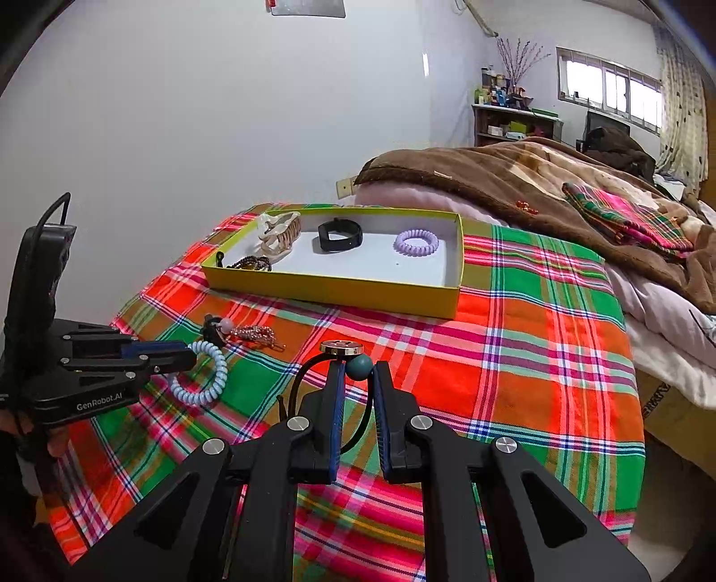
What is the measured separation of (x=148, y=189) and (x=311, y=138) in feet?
2.319

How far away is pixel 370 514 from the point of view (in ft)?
0.388

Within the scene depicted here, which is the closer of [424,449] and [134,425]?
[424,449]

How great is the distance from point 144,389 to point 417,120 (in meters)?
1.791

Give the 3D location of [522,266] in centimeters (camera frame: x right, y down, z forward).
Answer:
(18.4, -3.8, 26.2)

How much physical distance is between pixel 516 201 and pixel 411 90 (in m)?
1.300

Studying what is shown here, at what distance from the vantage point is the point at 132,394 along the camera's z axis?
112 mm

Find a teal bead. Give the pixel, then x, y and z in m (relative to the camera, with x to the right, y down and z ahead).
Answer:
(359,366), at (0.002, 0.029, 0.120)

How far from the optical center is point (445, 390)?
173 mm

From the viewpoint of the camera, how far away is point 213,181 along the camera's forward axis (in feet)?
2.806

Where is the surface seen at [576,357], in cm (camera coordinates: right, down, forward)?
(18.0, 4.6, 16.8)

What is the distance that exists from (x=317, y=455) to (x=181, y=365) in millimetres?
165

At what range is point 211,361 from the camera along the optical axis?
21.8 centimetres

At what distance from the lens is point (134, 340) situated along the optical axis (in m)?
0.166

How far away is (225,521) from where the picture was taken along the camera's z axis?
4.8cm

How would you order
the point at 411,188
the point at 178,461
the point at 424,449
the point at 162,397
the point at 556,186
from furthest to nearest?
1. the point at 556,186
2. the point at 411,188
3. the point at 162,397
4. the point at 178,461
5. the point at 424,449

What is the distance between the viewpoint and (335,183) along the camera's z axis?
1244mm
